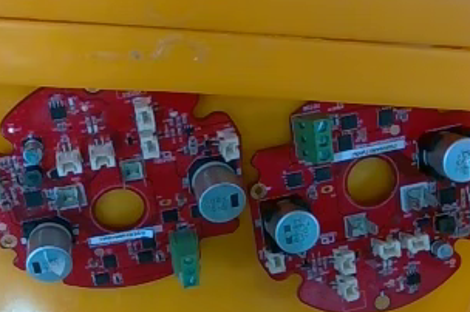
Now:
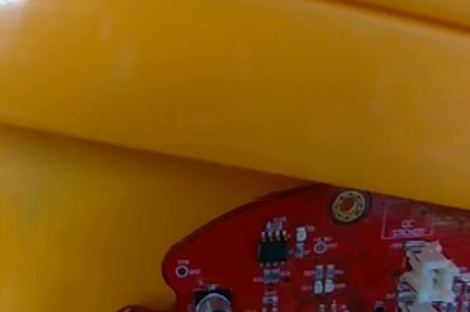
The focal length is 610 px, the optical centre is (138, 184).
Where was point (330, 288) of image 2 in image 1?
[96, 129]
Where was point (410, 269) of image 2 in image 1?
[135, 113]
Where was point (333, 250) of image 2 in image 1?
[92, 108]
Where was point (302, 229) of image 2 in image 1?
[70, 99]
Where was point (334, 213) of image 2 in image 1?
[86, 88]
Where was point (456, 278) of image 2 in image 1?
[167, 115]
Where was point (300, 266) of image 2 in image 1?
[76, 119]
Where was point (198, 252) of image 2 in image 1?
[17, 118]
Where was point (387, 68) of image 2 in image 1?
out of view
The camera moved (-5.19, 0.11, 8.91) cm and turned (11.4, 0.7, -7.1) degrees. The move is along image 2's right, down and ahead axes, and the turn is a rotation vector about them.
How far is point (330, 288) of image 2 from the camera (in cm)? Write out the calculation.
Same point in image 1: (96, 129)
Lens distortion: small
Corrected for the turn = (96, 129) rotated by (-11.4, -0.7, 7.1) degrees = (88, 245)
Disparity in x = 88 - 330 = -242 px
Pixels from centre = 88 - 138 = -50 px
Depth = (focal length * move right - pixels from centre * move ahead) / disparity = (610 * (-5.19) - (-50) * 8.91) / (-242) = (-3165.9 - (-445.5)) / (-242) = -2720.4 / (-242) = 11.2 cm
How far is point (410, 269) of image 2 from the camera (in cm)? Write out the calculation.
Same point in image 1: (135, 113)
Lens distortion: small
Corrected for the turn = (135, 113) rotated by (-11.4, -0.7, 7.1) degrees = (129, 234)
Disparity in x = 129 - 410 = -281 px
Pixels from centre = 129 - 138 = -9 px
Depth = (focal length * move right - pixels from centre * move ahead) / disparity = (610 * (-5.19) - (-9) * 8.91) / (-281) = (-3165.9 - (-80.19)) / (-281) = -3085.71 / (-281) = 11.0 cm
